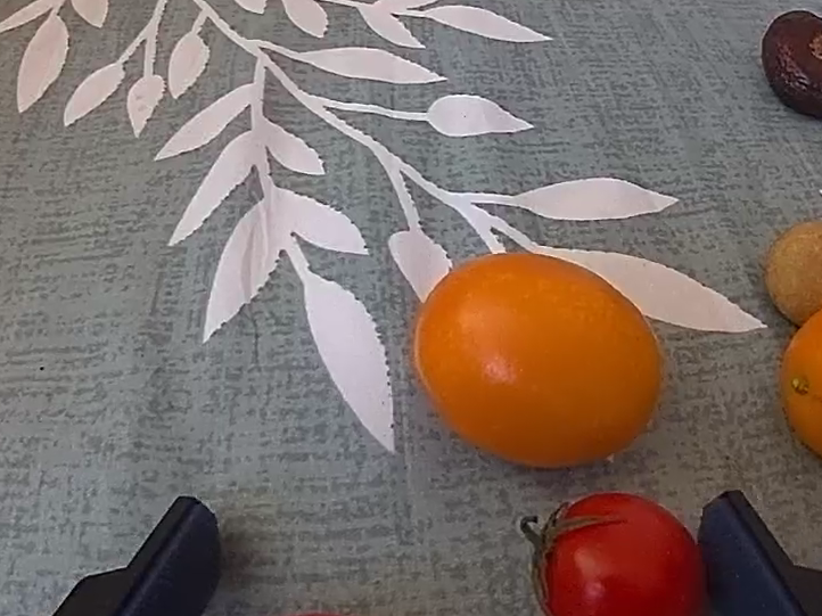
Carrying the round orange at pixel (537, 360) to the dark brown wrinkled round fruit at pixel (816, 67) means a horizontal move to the right in the frame.
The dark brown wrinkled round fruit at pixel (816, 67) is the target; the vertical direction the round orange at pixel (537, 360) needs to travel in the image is up.
